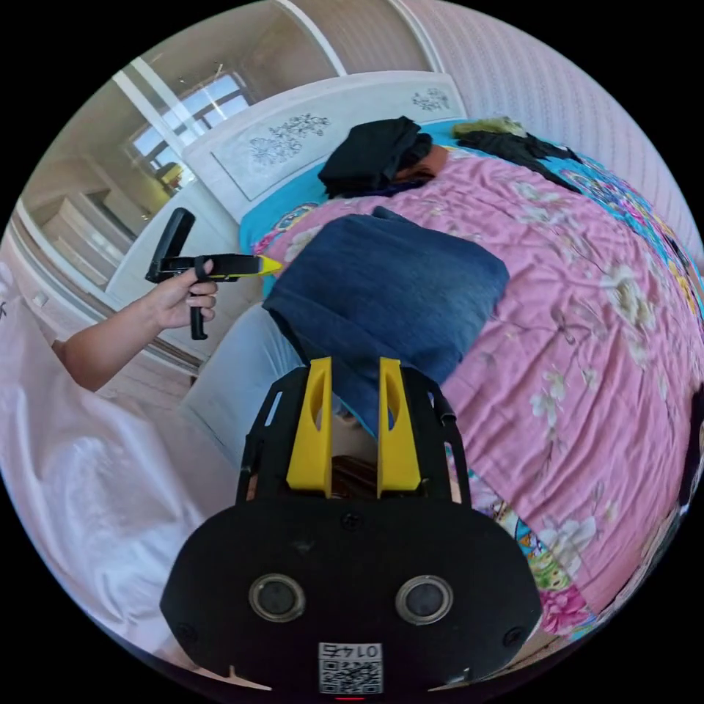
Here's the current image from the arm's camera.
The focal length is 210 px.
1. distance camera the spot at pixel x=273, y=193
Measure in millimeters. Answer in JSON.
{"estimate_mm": 867}
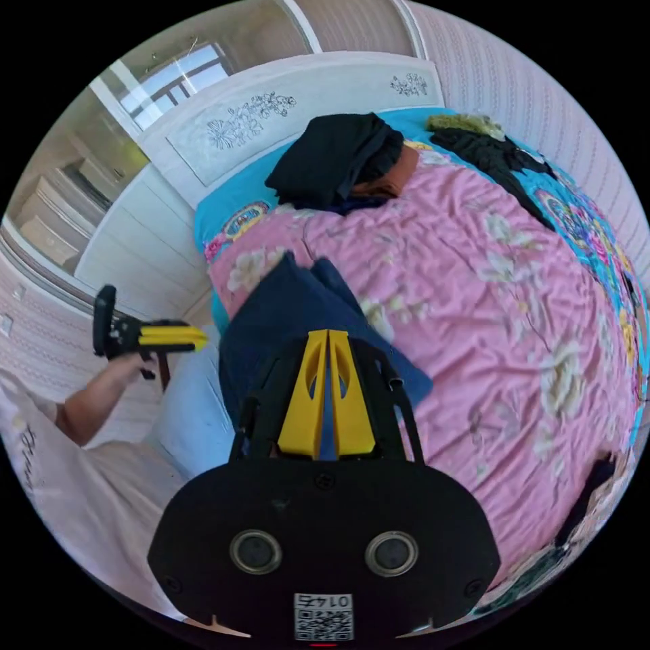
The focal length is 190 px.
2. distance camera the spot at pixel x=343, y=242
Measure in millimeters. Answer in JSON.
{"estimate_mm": 411}
